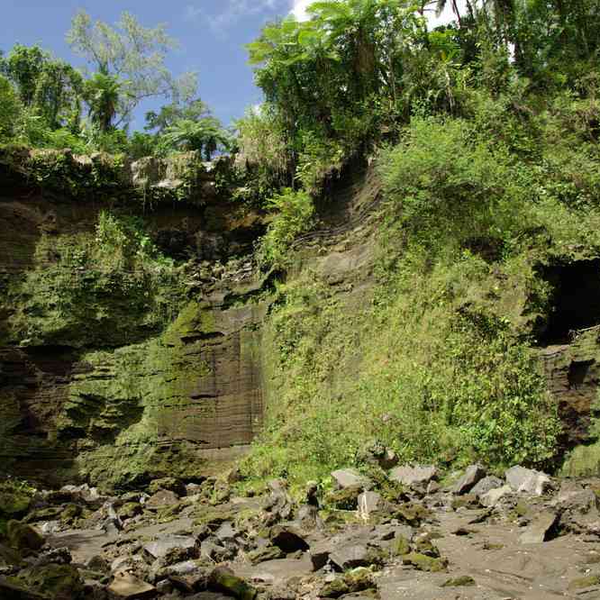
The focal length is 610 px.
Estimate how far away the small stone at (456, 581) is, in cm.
534.4
